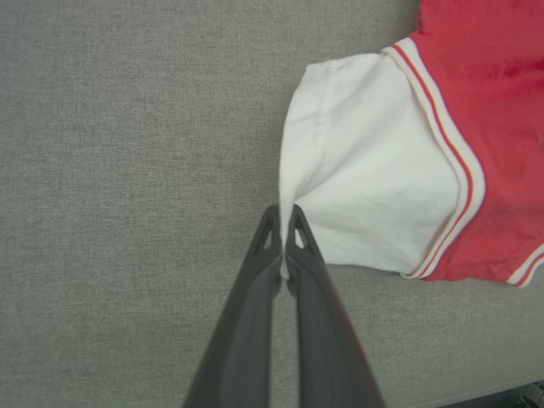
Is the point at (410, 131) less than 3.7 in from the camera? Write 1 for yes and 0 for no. 0
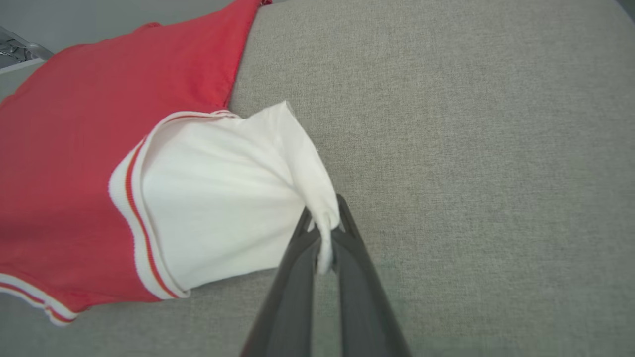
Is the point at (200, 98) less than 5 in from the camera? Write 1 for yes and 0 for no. 0
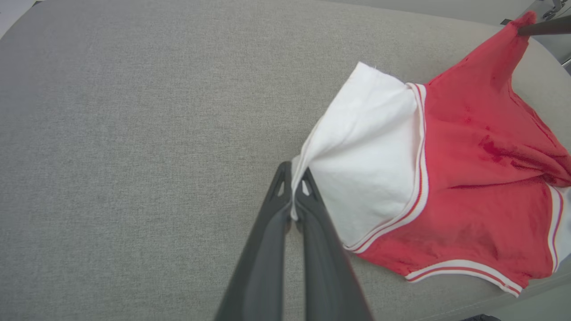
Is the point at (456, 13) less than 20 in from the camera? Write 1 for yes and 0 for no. 0
